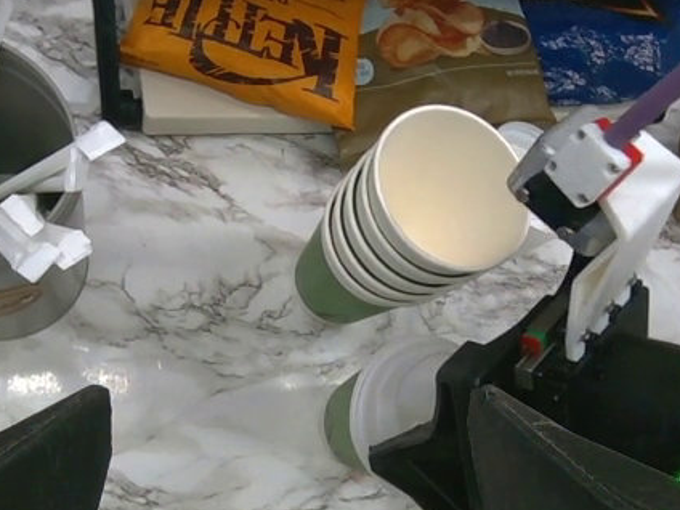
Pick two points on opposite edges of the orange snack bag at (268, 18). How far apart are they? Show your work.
True span ≈ 15.4 cm
Endpoints: (138, 3), (358, 30)
Span in the image = √((358 − 138)² + (30 − 3)²) = 222 px
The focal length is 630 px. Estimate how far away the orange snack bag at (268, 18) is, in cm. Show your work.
Distance = focal length × true span ÷ span in the image = 630 × 15.4 ÷ 222 = 43.7 cm
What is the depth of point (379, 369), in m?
0.324
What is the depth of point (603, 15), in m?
0.524
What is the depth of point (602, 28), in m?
0.522
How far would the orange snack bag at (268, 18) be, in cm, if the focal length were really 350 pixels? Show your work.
Distance = focal length × true span ÷ span in the image = 350 × 15.4 ÷ 222 = 24.3 cm
